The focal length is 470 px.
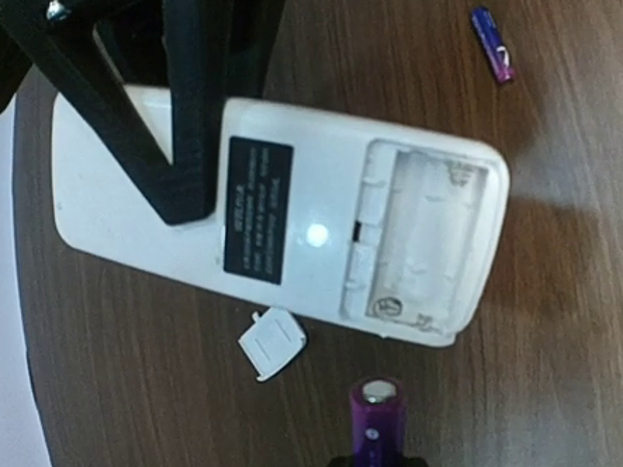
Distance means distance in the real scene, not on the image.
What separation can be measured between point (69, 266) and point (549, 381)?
17.87 inches

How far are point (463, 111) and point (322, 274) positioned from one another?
0.156m

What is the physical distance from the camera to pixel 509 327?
22.2 cm

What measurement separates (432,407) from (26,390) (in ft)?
1.862

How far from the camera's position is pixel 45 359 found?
1.691 feet

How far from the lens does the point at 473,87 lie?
9.04 inches

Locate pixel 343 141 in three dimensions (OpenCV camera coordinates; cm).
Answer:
(0.7, -2.1, 10.7)

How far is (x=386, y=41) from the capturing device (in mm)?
257

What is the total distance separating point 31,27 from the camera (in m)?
0.097

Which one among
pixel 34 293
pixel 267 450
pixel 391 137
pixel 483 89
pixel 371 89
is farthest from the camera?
pixel 34 293

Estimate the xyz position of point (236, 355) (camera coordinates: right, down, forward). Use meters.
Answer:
(-0.053, 0.085, 0.325)

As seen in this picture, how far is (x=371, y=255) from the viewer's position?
4.54 inches

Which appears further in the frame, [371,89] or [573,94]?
[371,89]

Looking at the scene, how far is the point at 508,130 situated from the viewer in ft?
0.722

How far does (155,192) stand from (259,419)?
0.800ft

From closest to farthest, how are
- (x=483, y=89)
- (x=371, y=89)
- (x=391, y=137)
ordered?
(x=391, y=137) < (x=483, y=89) < (x=371, y=89)

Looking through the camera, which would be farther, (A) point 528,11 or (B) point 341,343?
(B) point 341,343

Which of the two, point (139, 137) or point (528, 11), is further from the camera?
point (528, 11)

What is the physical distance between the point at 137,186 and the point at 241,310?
0.213m

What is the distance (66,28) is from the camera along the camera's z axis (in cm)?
10.1

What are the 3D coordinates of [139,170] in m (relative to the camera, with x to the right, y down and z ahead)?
(-0.044, -0.016, 0.116)

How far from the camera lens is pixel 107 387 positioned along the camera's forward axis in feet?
1.410

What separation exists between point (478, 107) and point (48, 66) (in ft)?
0.654
